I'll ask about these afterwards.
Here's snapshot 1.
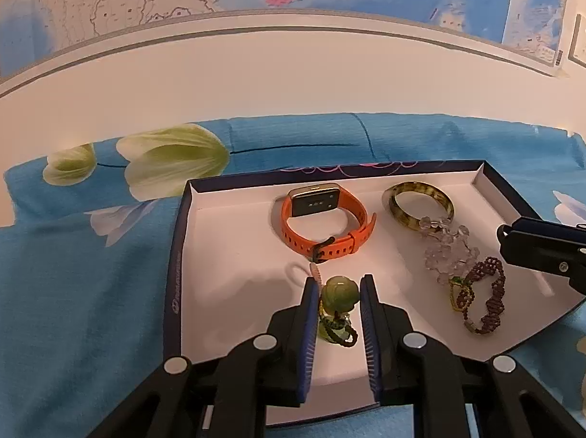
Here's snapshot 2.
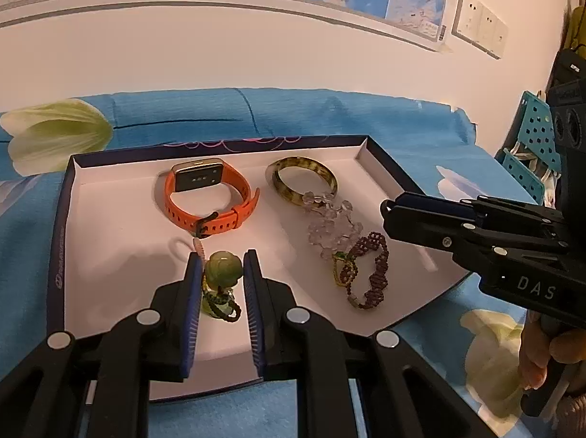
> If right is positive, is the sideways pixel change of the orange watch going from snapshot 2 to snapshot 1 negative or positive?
Positive
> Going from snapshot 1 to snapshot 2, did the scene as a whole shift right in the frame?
No
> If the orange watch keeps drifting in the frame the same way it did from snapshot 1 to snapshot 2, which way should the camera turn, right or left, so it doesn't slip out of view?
Left
